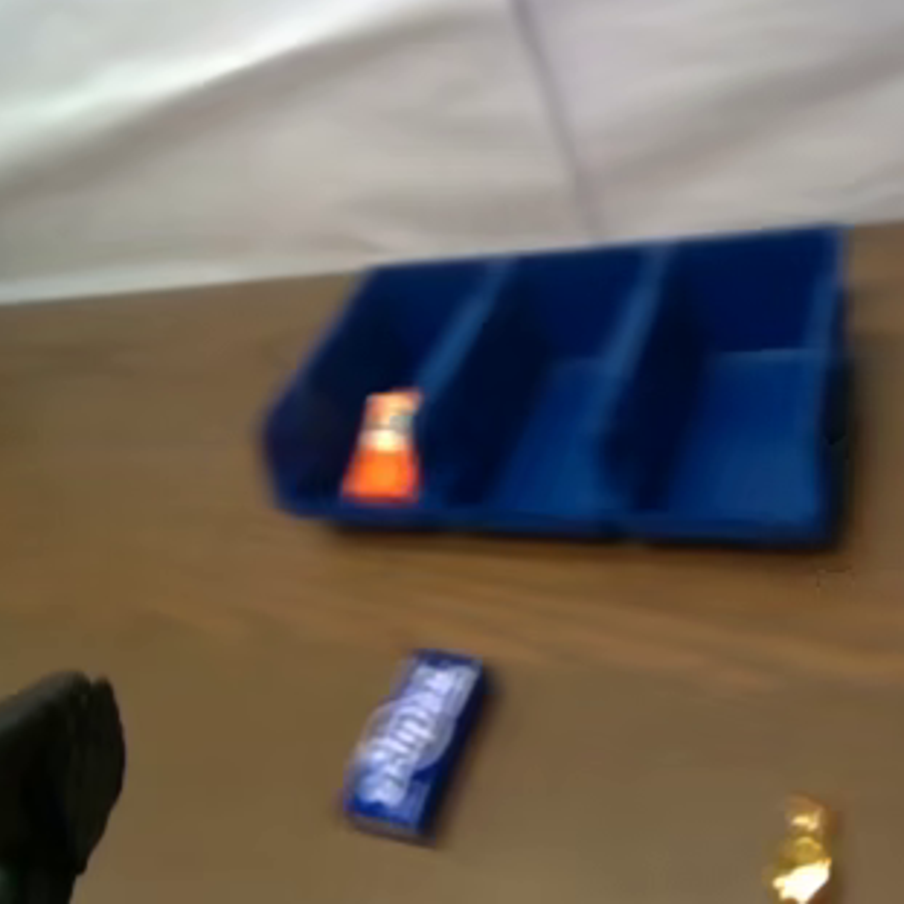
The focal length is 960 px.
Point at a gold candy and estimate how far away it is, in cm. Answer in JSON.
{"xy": [800, 844], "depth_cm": 33.5}
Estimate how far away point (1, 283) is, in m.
0.944
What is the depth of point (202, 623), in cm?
52.4
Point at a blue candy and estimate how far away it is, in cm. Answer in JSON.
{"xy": [420, 742], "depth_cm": 39.5}
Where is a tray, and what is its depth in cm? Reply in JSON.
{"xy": [736, 411], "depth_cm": 52.0}
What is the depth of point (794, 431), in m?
0.496
